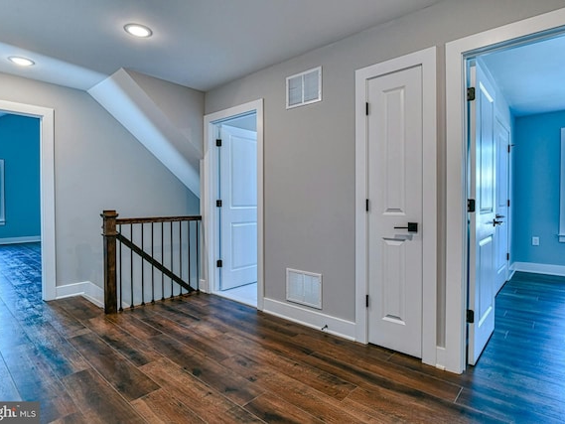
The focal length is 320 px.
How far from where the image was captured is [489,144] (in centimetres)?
247

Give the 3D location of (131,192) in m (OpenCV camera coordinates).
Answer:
(-2.08, -0.28, 4.52)

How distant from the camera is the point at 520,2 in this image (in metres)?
1.80

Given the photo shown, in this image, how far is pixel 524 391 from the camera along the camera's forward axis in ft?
6.06

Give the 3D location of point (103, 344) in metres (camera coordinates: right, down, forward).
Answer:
(-1.39, 1.03, 2.55)

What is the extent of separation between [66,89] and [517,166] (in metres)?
6.42

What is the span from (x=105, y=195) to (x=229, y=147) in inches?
69.0

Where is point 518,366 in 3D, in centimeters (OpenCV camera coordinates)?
(158, 104, 214)

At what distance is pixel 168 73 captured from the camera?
11.0 ft

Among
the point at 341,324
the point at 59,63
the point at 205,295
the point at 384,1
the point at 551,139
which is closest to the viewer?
the point at 384,1

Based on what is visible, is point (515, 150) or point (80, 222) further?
point (515, 150)

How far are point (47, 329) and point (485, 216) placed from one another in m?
3.71

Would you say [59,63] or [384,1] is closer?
[384,1]

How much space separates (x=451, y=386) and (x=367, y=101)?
198 centimetres

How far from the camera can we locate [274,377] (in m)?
2.04

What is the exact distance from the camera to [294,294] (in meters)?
3.04

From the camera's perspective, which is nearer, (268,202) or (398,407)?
(398,407)

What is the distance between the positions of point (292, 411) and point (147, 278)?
151 inches

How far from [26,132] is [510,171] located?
10.8 m

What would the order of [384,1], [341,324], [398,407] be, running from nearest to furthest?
[398,407]
[384,1]
[341,324]

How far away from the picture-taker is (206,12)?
223 cm

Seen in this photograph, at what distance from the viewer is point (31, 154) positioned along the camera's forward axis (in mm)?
8597

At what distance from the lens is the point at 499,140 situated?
12.5ft
